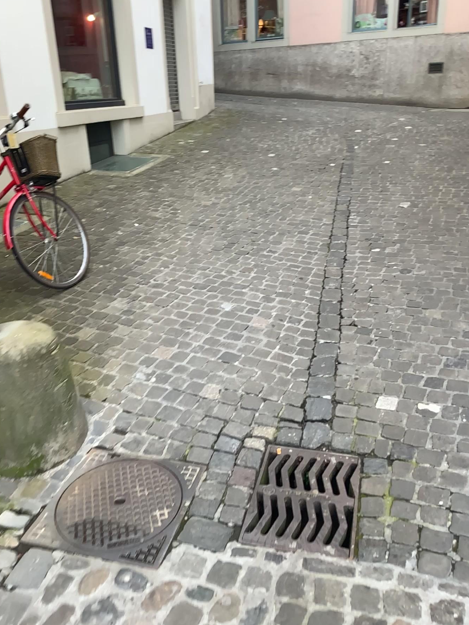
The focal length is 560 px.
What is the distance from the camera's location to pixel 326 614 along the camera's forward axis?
1.62 m

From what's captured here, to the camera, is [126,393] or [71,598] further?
[126,393]

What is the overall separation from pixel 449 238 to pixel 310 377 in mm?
2224

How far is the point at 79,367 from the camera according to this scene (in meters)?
2.52

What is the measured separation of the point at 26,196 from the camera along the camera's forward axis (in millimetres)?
3564

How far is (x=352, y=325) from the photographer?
324cm

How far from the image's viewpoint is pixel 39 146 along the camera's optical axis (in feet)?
11.6

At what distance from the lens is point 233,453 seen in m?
2.32

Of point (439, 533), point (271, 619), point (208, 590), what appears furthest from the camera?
point (439, 533)

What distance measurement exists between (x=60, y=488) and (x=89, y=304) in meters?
1.54

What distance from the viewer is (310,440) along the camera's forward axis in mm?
2368

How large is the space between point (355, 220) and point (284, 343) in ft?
7.18

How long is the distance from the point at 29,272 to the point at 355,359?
7.57 feet

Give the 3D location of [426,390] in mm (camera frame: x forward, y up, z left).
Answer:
(2590, -365, -891)

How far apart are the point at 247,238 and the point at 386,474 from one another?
2750 millimetres

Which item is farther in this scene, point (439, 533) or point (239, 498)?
point (239, 498)

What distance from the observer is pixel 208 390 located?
8.90 ft

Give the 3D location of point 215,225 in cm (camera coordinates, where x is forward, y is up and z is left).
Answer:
(484, 76, 16)

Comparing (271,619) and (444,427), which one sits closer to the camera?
(271,619)

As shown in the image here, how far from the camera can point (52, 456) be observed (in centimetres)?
229

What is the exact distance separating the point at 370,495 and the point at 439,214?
3456 millimetres

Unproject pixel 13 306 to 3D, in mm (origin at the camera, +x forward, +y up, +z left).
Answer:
(3452, 35, 1369)

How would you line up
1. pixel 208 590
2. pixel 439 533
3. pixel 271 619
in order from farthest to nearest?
pixel 439 533
pixel 208 590
pixel 271 619
